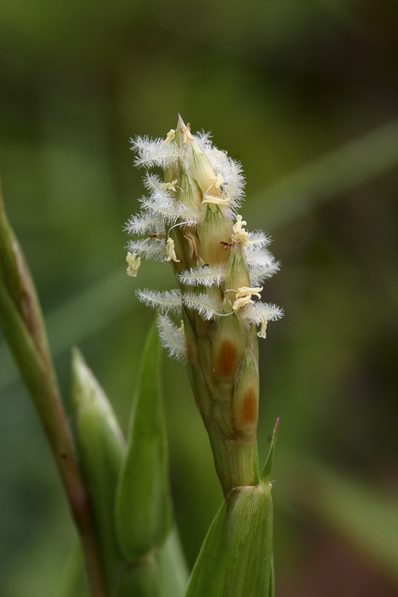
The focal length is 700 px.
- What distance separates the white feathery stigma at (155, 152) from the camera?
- Around 2.0 in
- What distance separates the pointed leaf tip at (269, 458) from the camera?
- Around 1.9 in
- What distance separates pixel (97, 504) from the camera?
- Around 2.7 in
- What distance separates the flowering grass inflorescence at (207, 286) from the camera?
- Around 1.9 in
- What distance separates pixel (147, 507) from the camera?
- Around 2.8 in
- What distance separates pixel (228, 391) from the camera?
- Around 1.9 in
